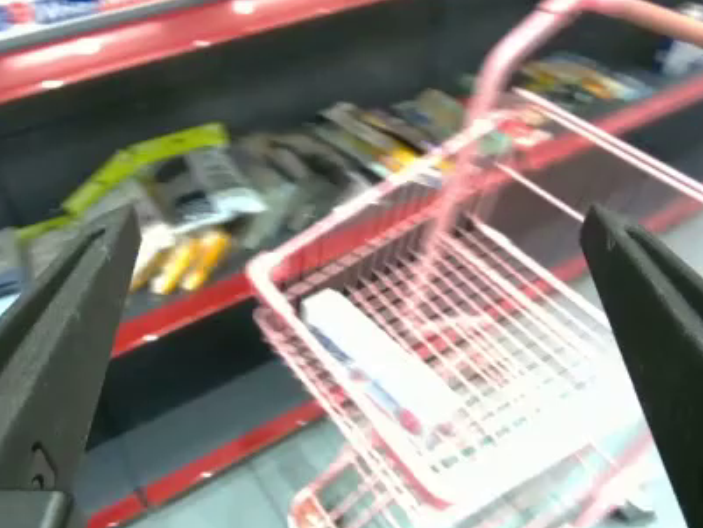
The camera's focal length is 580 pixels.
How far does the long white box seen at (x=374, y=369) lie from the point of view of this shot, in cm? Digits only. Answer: 62.1
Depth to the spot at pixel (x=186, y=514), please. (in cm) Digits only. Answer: 115.4
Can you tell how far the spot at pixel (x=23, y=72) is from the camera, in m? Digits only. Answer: 0.547
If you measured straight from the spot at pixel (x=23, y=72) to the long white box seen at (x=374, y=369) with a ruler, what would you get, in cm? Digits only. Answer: 46.8
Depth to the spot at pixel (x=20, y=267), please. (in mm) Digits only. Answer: 861
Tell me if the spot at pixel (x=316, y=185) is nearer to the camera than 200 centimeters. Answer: Yep
